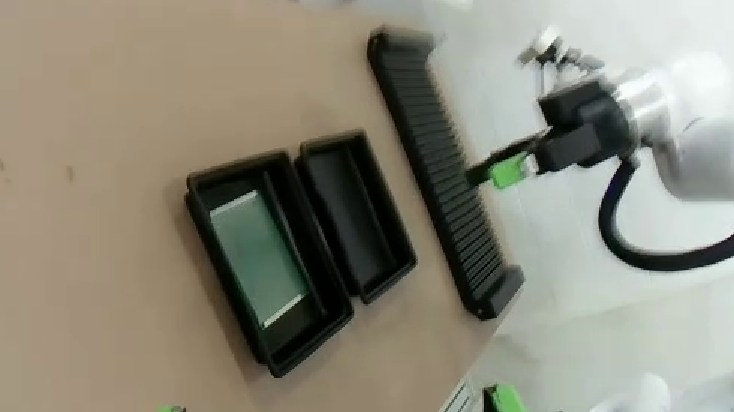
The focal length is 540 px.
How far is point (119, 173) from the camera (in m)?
0.410
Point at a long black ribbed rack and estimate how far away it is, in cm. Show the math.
Position in the image: (489, 282)
Opposite edges: (393, 33), (501, 311)
Size in the image = √((501 − 393)² + (311 − 33)²) = 298 px
Real size ≈ 47.1 cm
Distance from the camera = focal length × real size / size in the image = 540 × 47.1 / 298 = 85.3 cm
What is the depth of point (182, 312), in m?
0.427
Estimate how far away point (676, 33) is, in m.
1.476
